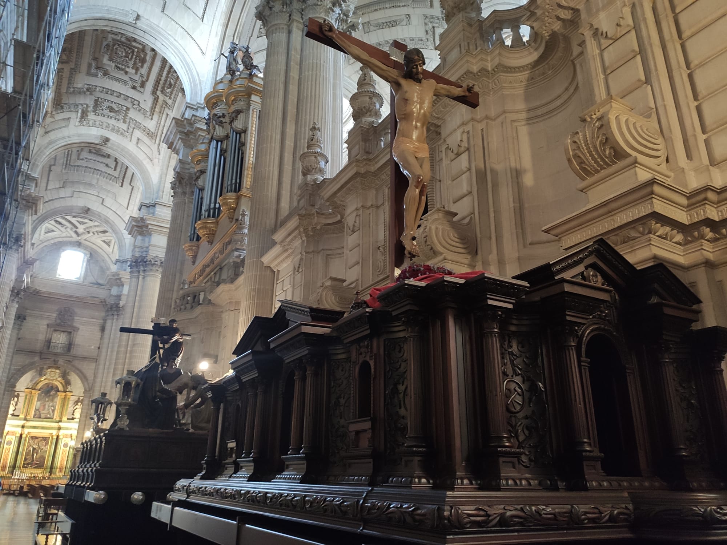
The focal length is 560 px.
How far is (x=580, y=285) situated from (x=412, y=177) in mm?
1688

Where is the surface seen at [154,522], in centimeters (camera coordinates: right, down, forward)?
(-243, 290, 652)

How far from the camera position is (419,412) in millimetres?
2254

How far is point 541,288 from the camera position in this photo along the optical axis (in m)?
2.51

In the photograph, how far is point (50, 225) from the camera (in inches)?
1447

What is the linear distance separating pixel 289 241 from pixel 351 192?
6.75 feet

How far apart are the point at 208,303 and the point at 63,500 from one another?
6533 millimetres

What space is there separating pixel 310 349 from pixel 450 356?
1110mm

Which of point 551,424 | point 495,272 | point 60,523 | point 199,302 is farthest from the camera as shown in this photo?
point 199,302

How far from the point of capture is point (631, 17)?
4.55 metres

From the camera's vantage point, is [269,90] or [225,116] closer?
[269,90]

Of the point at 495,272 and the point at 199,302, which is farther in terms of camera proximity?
the point at 199,302

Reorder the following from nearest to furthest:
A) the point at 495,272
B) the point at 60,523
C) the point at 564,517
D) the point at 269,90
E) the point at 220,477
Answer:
the point at 564,517, the point at 220,477, the point at 495,272, the point at 60,523, the point at 269,90

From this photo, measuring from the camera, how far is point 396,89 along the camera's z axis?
413 centimetres

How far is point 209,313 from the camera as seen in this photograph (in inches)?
592

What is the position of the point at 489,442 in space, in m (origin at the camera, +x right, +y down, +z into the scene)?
(0.48, 0.65, 2.14)

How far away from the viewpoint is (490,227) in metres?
5.79

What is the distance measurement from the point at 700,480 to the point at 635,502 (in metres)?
0.58

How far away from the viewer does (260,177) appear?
459 inches

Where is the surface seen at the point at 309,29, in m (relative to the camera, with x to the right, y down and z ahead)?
(-0.40, -1.84, 4.24)

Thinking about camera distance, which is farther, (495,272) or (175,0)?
(175,0)

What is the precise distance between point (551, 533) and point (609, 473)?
94 cm

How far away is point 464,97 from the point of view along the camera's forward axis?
4.55 meters
